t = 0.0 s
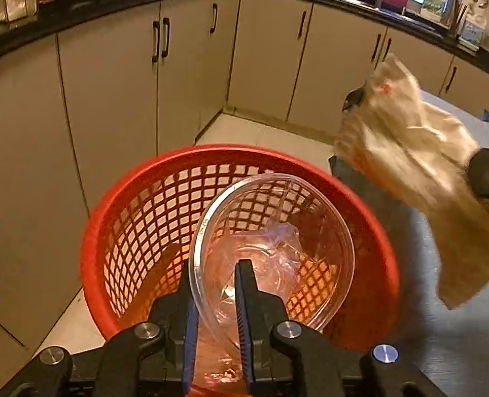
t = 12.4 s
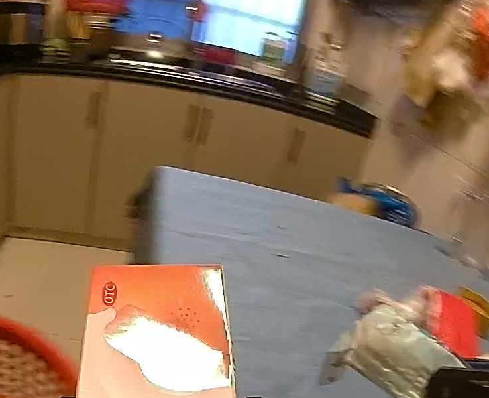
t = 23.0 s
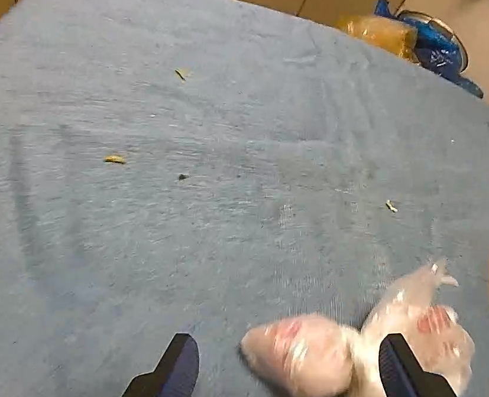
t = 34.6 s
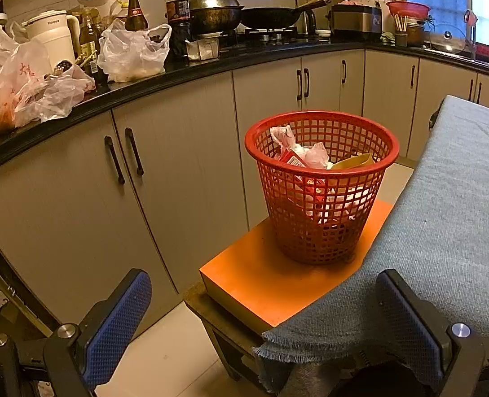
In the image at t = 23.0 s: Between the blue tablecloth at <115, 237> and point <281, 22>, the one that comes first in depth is the blue tablecloth at <115, 237>.
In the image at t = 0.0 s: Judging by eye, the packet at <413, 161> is 13 centimetres from the camera.
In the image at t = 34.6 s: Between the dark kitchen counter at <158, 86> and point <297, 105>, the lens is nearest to the dark kitchen counter at <158, 86>.
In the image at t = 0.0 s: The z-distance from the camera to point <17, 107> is 42 centimetres.
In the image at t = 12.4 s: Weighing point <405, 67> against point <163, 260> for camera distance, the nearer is point <163, 260>.
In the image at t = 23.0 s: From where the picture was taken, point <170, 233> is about 17 centimetres away.
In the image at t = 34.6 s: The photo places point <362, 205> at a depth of 33 centimetres.
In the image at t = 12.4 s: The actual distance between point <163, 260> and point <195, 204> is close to 16 centimetres.
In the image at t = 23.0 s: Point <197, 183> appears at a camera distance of 19 centimetres.
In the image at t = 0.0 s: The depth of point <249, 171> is 28 centimetres.
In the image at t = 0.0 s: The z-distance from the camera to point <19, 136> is 45 centimetres.
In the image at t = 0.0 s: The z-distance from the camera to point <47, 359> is 6 centimetres.
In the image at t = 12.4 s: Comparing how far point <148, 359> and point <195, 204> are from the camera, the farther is point <195, 204>.
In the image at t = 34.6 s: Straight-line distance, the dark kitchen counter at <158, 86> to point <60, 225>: 41 centimetres.
